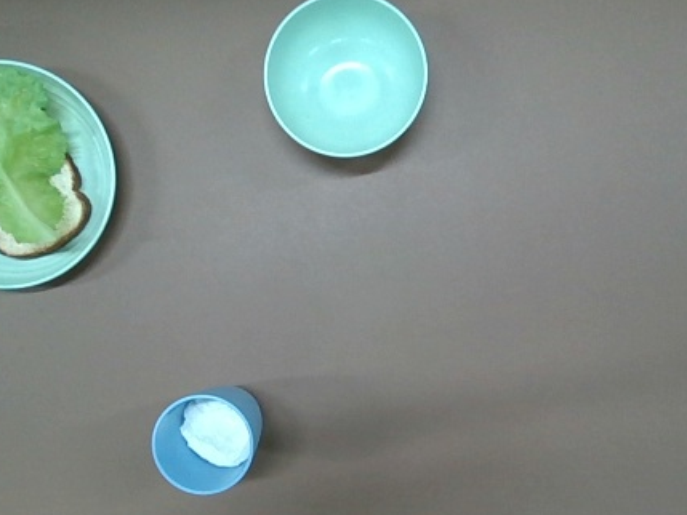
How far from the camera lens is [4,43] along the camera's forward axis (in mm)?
588

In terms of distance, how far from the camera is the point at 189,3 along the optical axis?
0.584m

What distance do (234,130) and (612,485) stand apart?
0.484m

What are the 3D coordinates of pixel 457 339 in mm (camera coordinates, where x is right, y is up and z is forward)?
(105, -77, 568)

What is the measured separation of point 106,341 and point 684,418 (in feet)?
1.793

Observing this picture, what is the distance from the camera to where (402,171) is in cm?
57.4

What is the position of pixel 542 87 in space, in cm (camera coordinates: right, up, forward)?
(18.1, 15.4, 57.2)

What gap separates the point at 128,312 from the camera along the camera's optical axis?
57.9cm

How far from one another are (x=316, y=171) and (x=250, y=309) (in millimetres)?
140

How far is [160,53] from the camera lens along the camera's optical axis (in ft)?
1.915

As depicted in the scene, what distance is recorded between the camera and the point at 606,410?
0.562 m

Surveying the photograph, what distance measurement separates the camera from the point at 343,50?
22.15 inches

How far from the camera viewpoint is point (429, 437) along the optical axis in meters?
0.567

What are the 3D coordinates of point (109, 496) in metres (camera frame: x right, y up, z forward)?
(-0.222, -0.227, 0.575)

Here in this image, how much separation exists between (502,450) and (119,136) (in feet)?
1.499

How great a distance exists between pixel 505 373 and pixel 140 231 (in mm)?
362

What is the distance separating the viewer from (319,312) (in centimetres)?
57.3

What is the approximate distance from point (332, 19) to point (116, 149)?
0.743 ft
